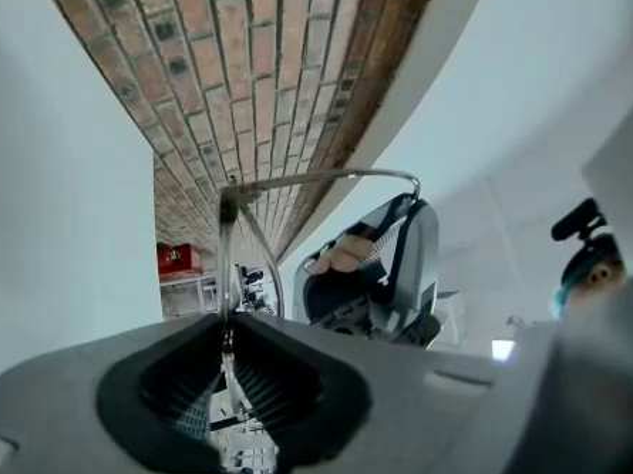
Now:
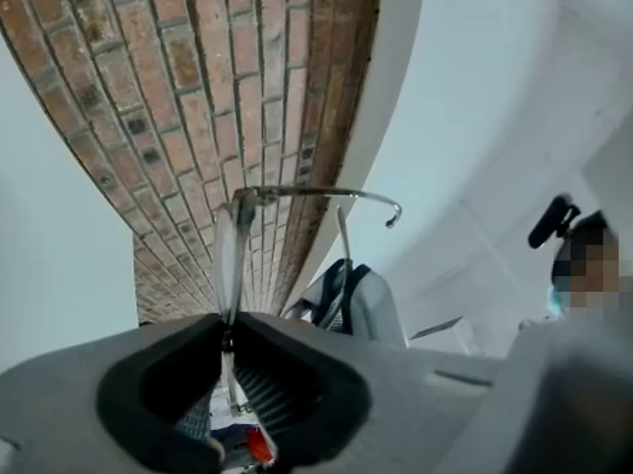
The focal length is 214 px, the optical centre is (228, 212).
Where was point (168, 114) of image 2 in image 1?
[201, 19]
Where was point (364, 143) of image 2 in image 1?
[410, 85]
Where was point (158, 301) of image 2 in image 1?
[173, 223]
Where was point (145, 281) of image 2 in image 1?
[163, 202]
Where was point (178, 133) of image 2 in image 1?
[210, 41]
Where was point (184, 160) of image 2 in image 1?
[213, 73]
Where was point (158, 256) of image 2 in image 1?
[177, 178]
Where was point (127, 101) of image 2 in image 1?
[155, 3]
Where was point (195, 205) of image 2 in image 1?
[220, 126]
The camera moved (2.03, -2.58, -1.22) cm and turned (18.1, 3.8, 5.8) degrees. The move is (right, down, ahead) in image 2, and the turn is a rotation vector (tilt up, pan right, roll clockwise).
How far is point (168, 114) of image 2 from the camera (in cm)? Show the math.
Same point in image 1: (201, 19)
Lens distortion: too large to triangulate
Depth by eye ≈ 39.7 cm
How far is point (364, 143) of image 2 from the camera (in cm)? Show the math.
Same point in image 1: (410, 85)
Lens distortion: too large to triangulate
Depth by eye ≈ 52.5 cm
